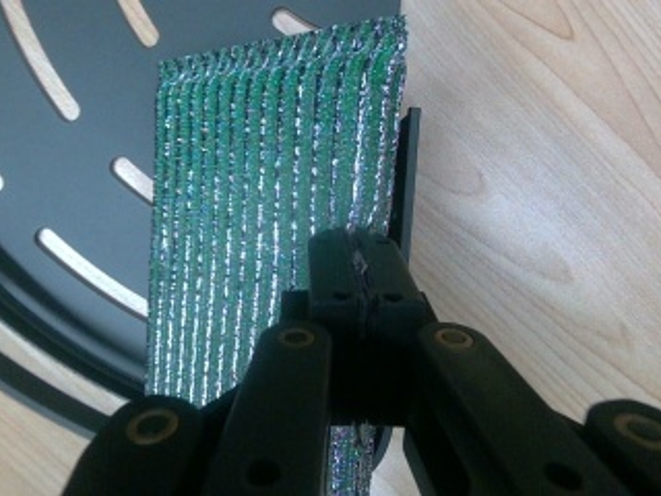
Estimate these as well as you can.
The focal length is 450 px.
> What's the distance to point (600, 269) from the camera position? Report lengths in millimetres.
184 mm
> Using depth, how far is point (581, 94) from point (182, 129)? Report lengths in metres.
0.149 m
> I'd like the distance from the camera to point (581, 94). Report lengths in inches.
6.9 in
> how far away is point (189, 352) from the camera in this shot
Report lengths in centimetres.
15.6 cm
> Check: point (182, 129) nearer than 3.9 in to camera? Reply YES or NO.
NO
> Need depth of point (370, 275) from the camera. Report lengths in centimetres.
8.8 cm
